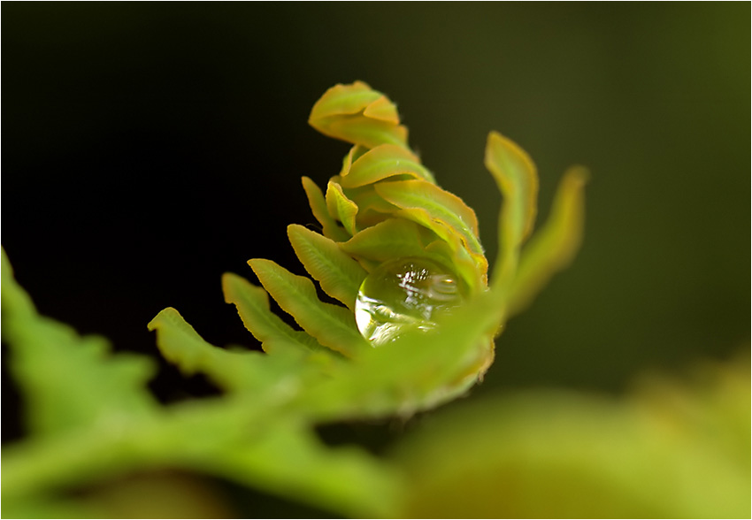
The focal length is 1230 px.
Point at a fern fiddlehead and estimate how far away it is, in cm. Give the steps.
Pixel: (397, 269)
Edge pixels: (181, 364), (532, 163)
Span in pixels = √((532 - 181)² + (364 - 163)²) = 404 px
Real span ≈ 1.8 cm
Distance = focal length · real span / span in pixels = 1230 · 1.8 / 404 = 5.5 cm
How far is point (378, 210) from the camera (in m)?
0.06
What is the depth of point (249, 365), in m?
0.05
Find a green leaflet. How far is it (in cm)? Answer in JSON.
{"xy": [515, 199], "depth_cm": 4.7}
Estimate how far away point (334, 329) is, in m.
0.06
